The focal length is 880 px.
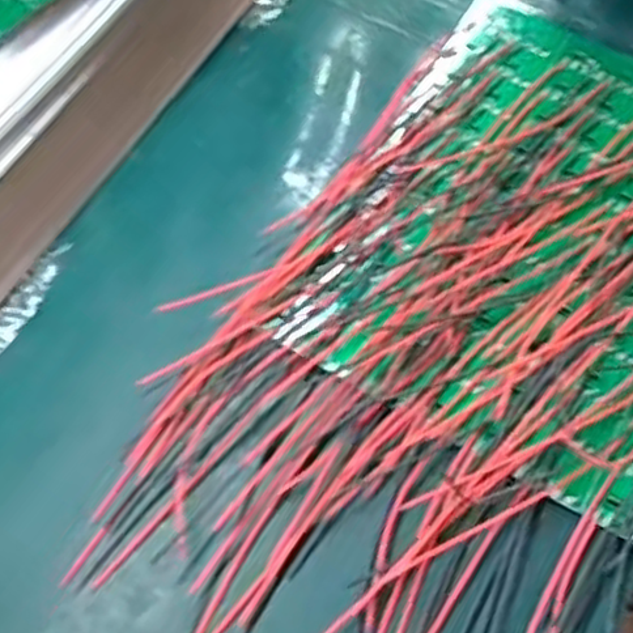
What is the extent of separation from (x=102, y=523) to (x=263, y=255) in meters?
0.118

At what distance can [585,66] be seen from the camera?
391 millimetres

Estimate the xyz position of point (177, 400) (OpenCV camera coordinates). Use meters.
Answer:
(-0.052, 0.031, 0.347)

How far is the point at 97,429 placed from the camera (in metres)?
0.350

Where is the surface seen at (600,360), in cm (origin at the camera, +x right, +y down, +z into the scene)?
(11.1, 1.7, 34.0)

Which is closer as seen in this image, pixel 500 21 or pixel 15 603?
pixel 15 603

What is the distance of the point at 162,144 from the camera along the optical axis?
0.404m

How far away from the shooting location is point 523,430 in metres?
0.334

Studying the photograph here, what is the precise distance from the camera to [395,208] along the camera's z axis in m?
0.375

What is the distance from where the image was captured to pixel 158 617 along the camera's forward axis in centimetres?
32.8

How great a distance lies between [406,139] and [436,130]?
0.048ft

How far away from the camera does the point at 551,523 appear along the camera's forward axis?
12.81 inches

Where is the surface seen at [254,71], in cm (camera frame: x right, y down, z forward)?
(-3.0, -11.8, 41.5)

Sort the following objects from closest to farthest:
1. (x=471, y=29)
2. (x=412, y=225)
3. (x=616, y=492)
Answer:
(x=616, y=492), (x=412, y=225), (x=471, y=29)

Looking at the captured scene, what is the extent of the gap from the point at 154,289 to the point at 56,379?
0.051 meters

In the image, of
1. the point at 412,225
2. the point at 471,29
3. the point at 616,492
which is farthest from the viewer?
the point at 471,29

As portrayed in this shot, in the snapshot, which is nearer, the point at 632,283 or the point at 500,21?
the point at 632,283

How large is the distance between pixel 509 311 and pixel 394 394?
0.194 feet

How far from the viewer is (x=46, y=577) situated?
33.6 cm

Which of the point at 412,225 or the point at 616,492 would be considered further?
the point at 412,225

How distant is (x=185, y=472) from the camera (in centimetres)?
33.9

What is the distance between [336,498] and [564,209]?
0.150 m

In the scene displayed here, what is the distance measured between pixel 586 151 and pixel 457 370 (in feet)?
0.394
